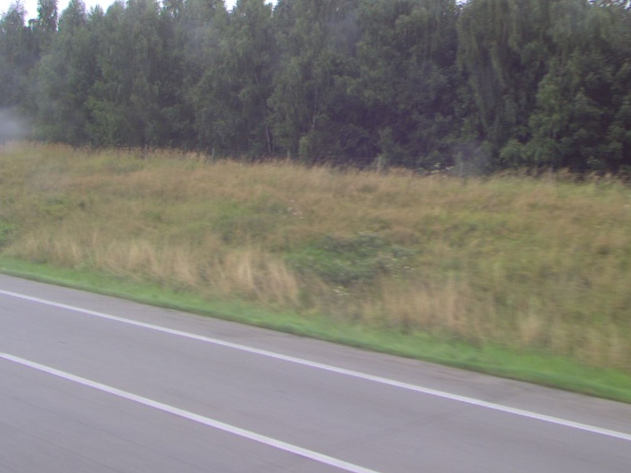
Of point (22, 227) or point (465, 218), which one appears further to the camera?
point (22, 227)

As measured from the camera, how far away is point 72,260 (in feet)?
78.7

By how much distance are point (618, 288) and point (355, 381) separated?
32.6ft

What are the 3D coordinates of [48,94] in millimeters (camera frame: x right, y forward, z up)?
(-21911, 56478, 11186)

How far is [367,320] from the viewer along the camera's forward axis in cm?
1658

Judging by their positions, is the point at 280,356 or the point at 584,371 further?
the point at 584,371

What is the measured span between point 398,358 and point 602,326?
226 inches

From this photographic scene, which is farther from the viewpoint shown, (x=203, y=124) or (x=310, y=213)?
(x=203, y=124)

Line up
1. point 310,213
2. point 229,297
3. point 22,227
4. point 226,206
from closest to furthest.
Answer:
point 229,297 → point 310,213 → point 226,206 → point 22,227

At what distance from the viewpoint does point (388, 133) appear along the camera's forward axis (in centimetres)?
3802

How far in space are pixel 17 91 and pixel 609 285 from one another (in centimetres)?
6249

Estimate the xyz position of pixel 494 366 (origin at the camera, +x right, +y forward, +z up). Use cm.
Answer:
(315, 1133, -219)

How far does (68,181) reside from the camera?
3444cm

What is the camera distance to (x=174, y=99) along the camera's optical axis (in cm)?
5167

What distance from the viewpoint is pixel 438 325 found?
15.6 m

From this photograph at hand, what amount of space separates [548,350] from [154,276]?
12.6m

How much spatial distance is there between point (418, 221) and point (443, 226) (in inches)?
35.3

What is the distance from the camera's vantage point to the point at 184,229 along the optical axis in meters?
24.9

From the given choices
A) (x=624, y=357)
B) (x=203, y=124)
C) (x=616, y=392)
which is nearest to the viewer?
(x=616, y=392)

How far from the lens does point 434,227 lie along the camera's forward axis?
21.0m

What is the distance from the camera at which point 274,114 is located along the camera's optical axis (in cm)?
4190

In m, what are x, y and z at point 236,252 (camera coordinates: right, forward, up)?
(-2.49, 21.27, -0.52)

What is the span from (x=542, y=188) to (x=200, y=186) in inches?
588
